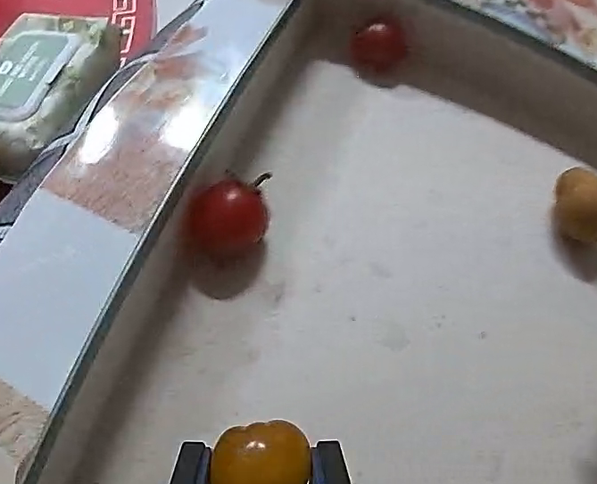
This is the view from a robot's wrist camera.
The range from the camera to the spot at pixel [178, 383] is 15 cm.
Between the spot at pixel [144, 250] and the spot at pixel [178, 383], the distance is 4 cm.
The picture puts the spot at pixel [142, 196] at a depth of 18 cm.
A straight line from the spot at pixel [142, 196] to the spot at pixel [590, 281] would be 16 cm long.
In this image, the depth of the spot at pixel [333, 436] is roughly 15 cm.
The picture puts the spot at pixel [521, 269] at a depth of 18 cm.
Of the two, the spot at pixel [590, 281] and the spot at pixel [144, 250], the farther is the spot at pixel [590, 281].
The picture puts the spot at pixel [316, 326] at a depth of 16 cm.
